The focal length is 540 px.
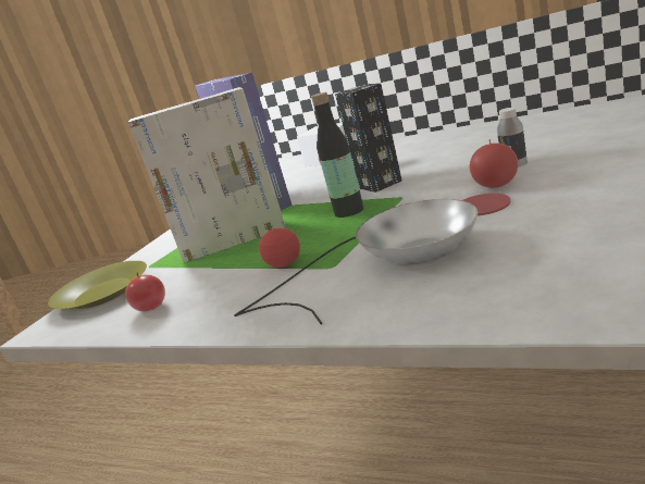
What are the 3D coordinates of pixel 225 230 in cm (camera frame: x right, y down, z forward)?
(-18.5, -2.3, 104.5)

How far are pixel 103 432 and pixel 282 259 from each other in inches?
60.62

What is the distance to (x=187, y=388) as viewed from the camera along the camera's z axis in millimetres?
2150

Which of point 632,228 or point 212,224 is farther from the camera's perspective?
point 212,224

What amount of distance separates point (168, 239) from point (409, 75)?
0.774 metres

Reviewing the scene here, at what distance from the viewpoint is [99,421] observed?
2.102m

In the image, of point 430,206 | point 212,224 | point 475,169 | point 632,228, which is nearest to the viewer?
point 632,228

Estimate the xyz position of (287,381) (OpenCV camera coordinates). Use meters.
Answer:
(-0.129, 0.517, 2.017)

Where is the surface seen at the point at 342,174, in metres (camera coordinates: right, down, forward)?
(0.037, -0.126, 1.013)

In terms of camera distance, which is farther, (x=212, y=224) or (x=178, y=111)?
(x=212, y=224)

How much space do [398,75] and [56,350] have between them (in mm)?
1085

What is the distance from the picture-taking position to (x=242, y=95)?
979 mm

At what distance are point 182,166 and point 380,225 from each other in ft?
1.264

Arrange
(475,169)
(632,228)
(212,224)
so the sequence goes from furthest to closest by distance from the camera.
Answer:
(212,224) > (475,169) > (632,228)

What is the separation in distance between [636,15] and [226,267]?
1078mm

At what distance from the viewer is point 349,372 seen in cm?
196.4

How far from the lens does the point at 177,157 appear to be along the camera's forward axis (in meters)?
0.984

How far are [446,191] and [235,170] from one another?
39.9 cm

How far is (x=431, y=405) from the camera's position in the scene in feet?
5.554

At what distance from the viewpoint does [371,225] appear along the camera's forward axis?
854 millimetres

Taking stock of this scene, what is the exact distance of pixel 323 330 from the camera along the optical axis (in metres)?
0.677

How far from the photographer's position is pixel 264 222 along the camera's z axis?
3.475 ft

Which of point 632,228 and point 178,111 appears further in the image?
point 178,111
